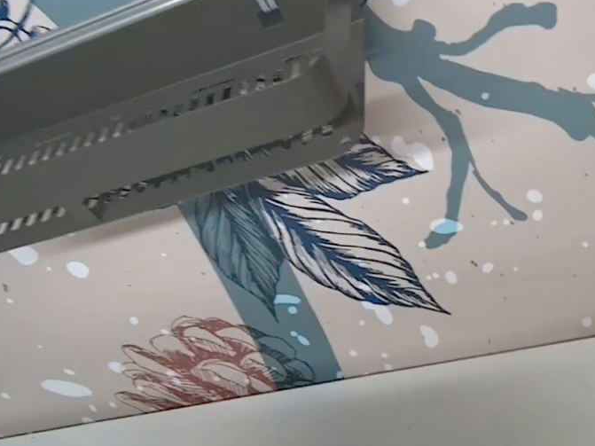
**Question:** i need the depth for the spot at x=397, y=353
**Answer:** about 665 mm

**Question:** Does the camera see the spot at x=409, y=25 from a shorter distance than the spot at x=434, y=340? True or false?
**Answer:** true

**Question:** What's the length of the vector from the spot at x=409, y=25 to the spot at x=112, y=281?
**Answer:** about 426 mm

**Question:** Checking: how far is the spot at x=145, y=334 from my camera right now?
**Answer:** about 734 mm

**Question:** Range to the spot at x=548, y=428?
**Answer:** about 522 mm

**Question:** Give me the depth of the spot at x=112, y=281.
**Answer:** about 697 mm

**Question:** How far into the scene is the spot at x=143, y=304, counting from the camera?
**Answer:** about 706 mm

